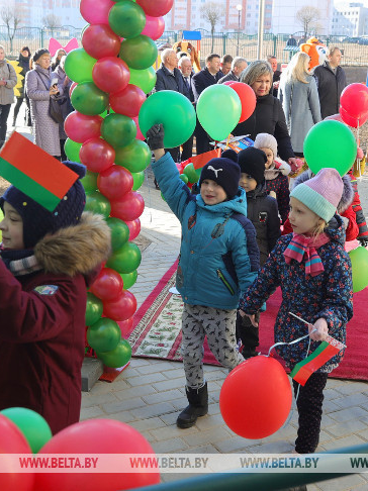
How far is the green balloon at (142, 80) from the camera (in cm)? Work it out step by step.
Opposite edges: (147, 68), (147, 94)
Physical size ≈ 18.5 cm
Size in the image = 94 − 68 = 26 px
Focal length ≈ 660 px
Distance = focal length × physical size / size in the image = 660 × 18.5 / 26 = 469.6 cm
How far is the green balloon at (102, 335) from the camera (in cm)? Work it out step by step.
Opposite edges: (104, 317), (104, 352)
Physical size ≈ 25.0 cm
Size in the image = 352 − 317 = 35 px
Distance = focal length × physical size / size in the image = 660 × 25.0 / 35 = 471.4 cm
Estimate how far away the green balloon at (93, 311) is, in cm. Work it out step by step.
Opposite edges: (91, 292), (88, 326)
Physical size ≈ 24.0 cm
Size in the image = √((91 − 88)² + (326 − 292)²) = 34 px
Distance = focal length × physical size / size in the image = 660 × 24.0 / 34 = 465.9 cm
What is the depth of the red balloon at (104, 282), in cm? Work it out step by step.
Opposite edges: (117, 272), (99, 299)
Physical size ≈ 22.6 cm
Size in the image = √((117 − 99)² + (299 − 272)²) = 32 px
Distance = focal length × physical size / size in the image = 660 × 22.6 / 32 = 466.1 cm
